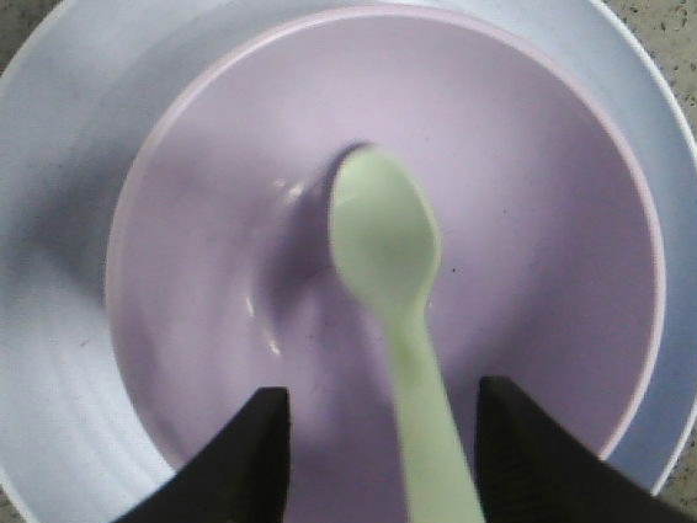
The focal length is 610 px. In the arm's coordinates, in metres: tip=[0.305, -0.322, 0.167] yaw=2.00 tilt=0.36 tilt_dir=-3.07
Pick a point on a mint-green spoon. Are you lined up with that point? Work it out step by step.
Mint-green spoon: at (384, 234)
Going straight down, the gripper lands at: (346, 356)
Error right in the picture ≈ 0.009 m
Error up in the picture ≈ 0.037 m
Picture right, in the arm's axes = (cos(yaw), sin(yaw)) = (cos(2.00), sin(2.00)) = (-0.416, 0.909)
Picture up, in the arm's axes = (-sin(yaw), cos(yaw)) = (-0.909, -0.416)
Move = error right × picture right + error up × picture up = 0.009 × (-0.416, 0.909) + 0.037 × (-0.909, -0.416) = (-0.037, -0.007) m
Target = tip + move = (0.305, -0.322) + (-0.037, -0.007) = (0.268, -0.329) m
Distance to move = √((-0.037)² + (-0.007)²) = 0.038 m
Lined up (within 0.02 m)? 0.038 ≥ 0.02, so no
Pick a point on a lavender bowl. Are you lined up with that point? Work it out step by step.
Lavender bowl: at (228, 302)
Going straight down, the gripper lands at: (346, 356)
Error right in the picture ≈ -0.035 m
Error up in the picture ≈ 0.017 m
Picture right, in the arm's axes = (cos(yaw), sin(yaw)) = (cos(2.00), sin(2.00)) = (-0.416, 0.909)
Picture up, in the arm's axes = (-sin(yaw), cos(yaw)) = (-0.909, -0.416)
Move = error right × picture right + error up × picture up = -0.035 × (-0.416, 0.909) + 0.017 × (-0.909, -0.416) = (-0.001, -0.039) m
Target = tip + move = (0.305, -0.322) + (-0.001, -0.039) = (0.304, -0.361) m
Distance to move = √((-0.001)² + (-0.039)²) = 0.039 m
Lined up (within 0.02 m)? 0.039 ≥ 0.02, so no
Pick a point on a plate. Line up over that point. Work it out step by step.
Plate: at (86, 89)
Going straight down, the gripper lands at: (346, 356)
Error right in the picture ≈ -0.073 m
Error up in the picture ≈ 0.076 m
Picture right, in the arm's axes = (cos(yaw), sin(yaw)) = (cos(2.00), sin(2.00)) = (-0.416, 0.909)
Picture up, in the arm's axes = (-sin(yaw), cos(yaw)) = (-0.909, -0.416)
Move = error right × picture right + error up × picture up = -0.073 × (-0.416, 0.909) + 0.076 × (-0.909, -0.416) = (-0.039, -0.098) m
Target = tip + move = (0.305, -0.322) + (-0.039, -0.098) = (0.266, -0.420) m
Distance to move = √((-0.039)² + (-0.098)²) = 0.105 m
Lined up before moving (within 0.02 m)? 0.105 ≥ 0.02, so no
